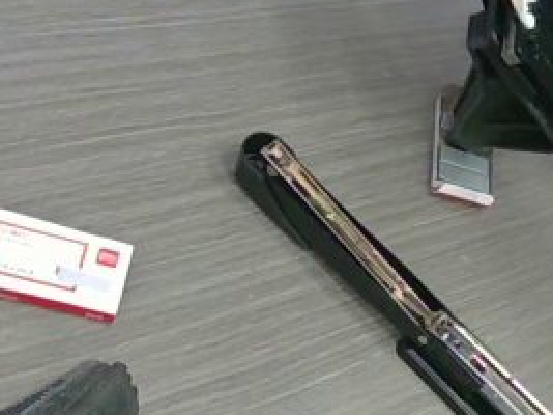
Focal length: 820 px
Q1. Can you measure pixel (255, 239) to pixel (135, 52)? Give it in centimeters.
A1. Straight line: 12.7 cm.

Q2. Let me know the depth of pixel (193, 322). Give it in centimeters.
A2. Close to 41.9 cm.

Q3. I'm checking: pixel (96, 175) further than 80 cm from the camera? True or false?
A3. false

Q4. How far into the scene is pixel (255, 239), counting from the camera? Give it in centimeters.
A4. Looks like 45.1 cm.

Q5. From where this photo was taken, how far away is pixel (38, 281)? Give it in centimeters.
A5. 39.4 cm.

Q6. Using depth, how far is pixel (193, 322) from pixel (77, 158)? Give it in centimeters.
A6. Straight line: 10.5 cm.

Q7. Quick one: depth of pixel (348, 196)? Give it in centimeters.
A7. Somewhere near 48.3 cm.

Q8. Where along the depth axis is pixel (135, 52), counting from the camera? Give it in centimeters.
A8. About 48.1 cm from the camera.

